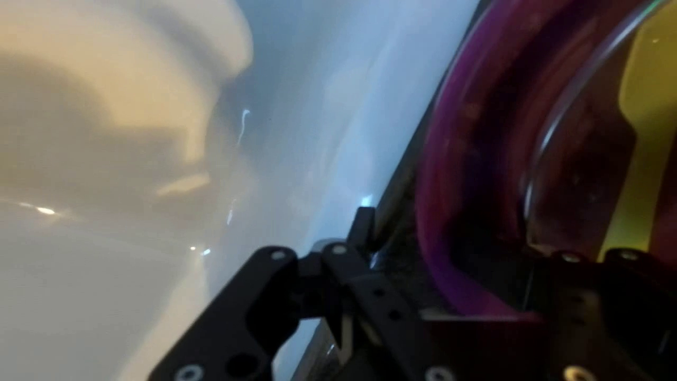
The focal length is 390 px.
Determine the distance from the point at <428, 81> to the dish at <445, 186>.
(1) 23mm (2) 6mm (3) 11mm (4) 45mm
(4) 45mm

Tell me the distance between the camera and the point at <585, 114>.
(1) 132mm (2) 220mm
(1) 132mm

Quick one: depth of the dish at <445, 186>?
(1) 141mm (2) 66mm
(1) 141mm

